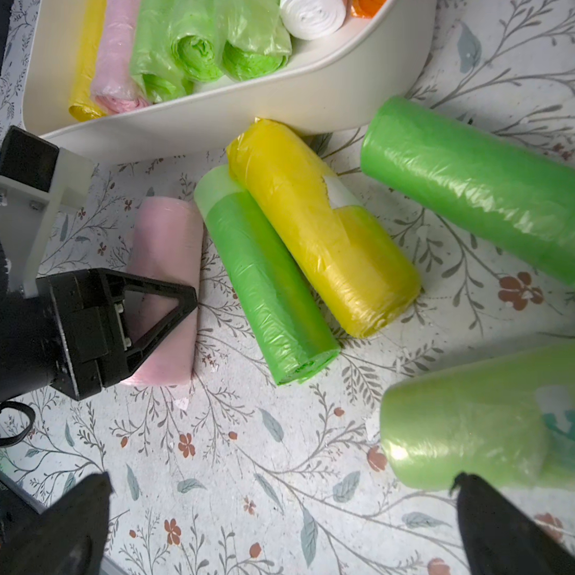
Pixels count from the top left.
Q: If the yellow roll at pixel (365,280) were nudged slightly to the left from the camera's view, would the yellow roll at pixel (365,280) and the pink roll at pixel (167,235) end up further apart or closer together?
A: Closer together
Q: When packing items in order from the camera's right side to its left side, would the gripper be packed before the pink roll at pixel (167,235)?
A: Yes
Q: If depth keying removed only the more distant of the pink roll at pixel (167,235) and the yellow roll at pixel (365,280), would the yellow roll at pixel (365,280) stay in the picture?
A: Yes
